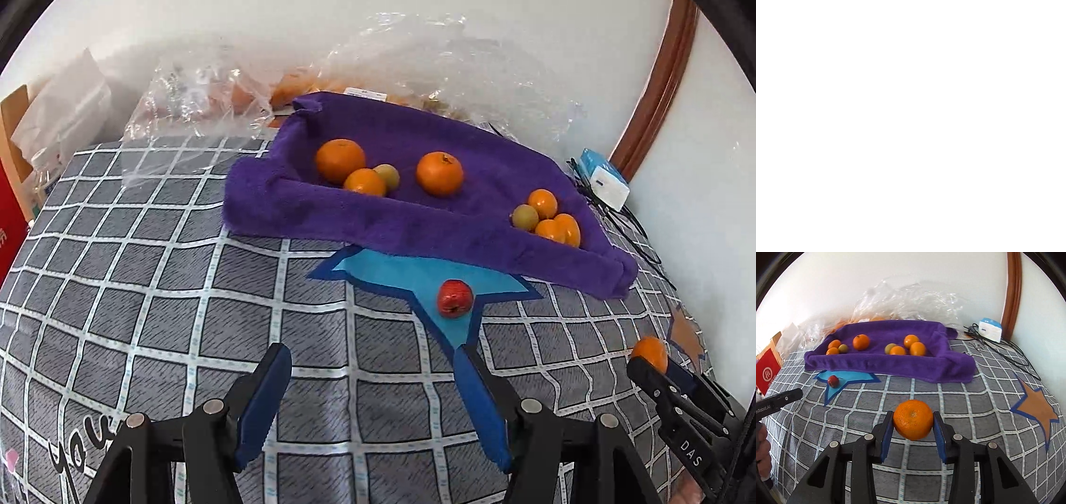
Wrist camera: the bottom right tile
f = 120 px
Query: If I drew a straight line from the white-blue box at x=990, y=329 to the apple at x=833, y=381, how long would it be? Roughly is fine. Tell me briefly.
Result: ~47 centimetres
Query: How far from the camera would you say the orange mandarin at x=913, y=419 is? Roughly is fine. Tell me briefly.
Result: Looks like 10 centimetres.
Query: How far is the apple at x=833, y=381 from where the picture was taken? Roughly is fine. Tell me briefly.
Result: Somewhere near 18 centimetres.
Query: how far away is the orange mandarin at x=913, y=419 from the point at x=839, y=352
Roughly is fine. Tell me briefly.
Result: approx 26 centimetres
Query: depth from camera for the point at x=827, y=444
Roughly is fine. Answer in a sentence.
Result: It's 12 centimetres away.
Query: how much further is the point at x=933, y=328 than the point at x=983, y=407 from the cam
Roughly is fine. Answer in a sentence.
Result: I'd say 16 centimetres.
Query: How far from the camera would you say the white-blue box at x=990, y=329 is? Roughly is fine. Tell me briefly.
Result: Close to 32 centimetres.
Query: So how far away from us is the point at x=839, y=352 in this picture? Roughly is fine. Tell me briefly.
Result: Roughly 25 centimetres from the viewpoint.
